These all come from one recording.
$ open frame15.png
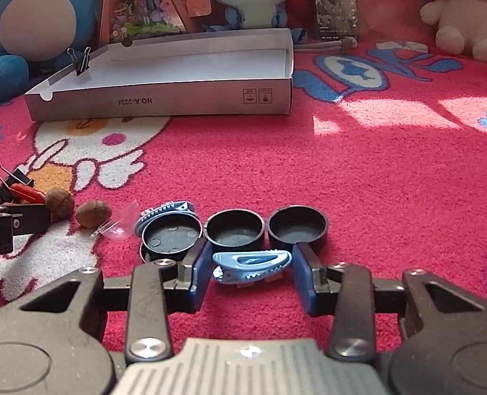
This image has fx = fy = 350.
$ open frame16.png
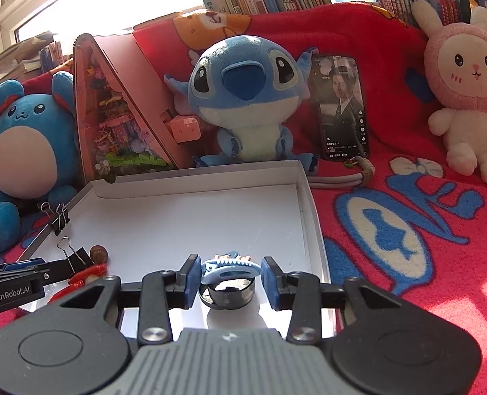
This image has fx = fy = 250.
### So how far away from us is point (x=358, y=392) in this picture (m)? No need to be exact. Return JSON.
{"estimate_m": 0.04}

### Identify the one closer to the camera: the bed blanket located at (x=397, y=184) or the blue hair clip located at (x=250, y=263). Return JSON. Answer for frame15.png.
{"estimate": "blue hair clip"}

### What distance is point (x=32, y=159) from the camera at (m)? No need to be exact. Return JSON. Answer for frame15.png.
{"estimate_m": 0.29}

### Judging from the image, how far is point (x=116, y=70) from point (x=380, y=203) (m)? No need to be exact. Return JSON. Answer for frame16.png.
{"estimate_m": 0.35}

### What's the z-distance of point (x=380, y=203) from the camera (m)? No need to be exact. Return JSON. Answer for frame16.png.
{"estimate_m": 0.26}

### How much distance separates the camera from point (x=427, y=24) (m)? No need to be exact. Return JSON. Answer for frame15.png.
{"estimate_m": 0.49}

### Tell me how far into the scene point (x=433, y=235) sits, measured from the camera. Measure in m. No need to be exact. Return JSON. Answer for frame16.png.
{"estimate_m": 0.20}

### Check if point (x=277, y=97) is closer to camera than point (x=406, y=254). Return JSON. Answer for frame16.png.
{"estimate": false}

